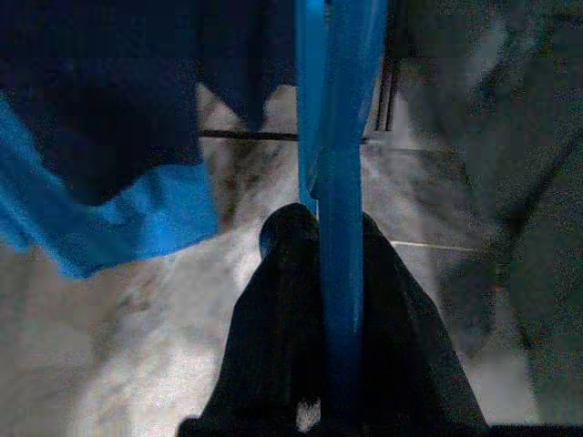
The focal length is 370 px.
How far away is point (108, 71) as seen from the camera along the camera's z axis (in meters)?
0.392

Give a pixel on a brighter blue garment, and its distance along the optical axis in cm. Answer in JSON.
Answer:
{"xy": [118, 223], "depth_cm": 66.4}

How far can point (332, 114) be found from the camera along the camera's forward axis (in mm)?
56

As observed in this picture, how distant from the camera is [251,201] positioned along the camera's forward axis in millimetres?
899

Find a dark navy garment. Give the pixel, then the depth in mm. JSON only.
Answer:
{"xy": [108, 99], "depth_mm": 410}

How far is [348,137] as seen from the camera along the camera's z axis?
0.186 feet

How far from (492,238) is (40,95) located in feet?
2.698

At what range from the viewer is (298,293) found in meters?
0.062

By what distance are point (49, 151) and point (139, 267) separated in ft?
1.566

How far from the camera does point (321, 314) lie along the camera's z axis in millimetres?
61

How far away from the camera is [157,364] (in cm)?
72.4

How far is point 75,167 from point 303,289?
456 mm

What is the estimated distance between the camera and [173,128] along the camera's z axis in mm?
488

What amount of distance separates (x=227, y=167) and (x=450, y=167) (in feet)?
1.816

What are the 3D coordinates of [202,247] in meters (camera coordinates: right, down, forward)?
(-0.202, 0.076, 0.852)

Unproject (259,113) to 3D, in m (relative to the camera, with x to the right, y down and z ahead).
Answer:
(-0.052, -0.165, 0.609)

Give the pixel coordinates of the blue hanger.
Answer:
[339,137]

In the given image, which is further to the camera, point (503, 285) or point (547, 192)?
point (503, 285)

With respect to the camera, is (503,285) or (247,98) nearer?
(247,98)
